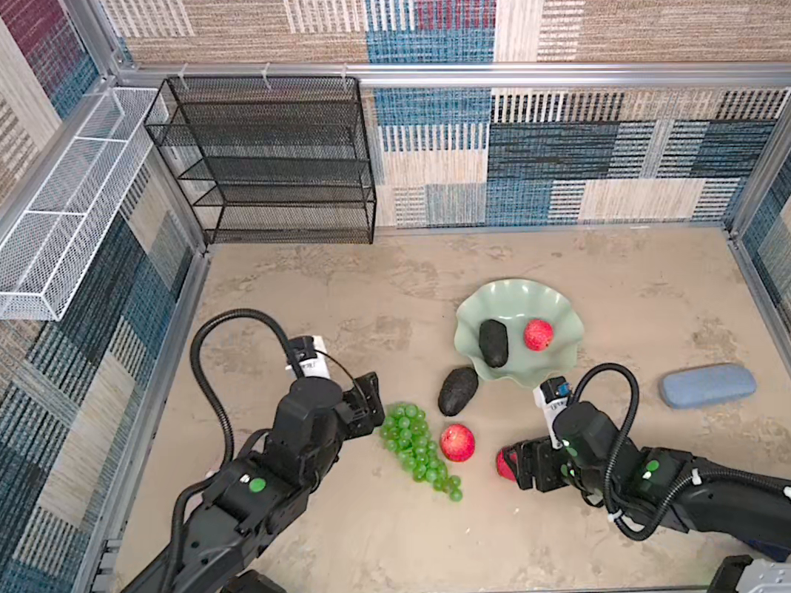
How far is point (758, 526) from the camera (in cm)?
53.3
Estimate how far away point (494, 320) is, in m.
1.04
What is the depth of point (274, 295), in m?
1.15
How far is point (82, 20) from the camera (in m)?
0.86
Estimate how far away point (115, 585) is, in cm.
79.8
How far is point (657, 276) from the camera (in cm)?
115.6
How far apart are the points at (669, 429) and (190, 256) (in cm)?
104.8
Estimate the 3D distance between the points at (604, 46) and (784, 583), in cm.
81.3
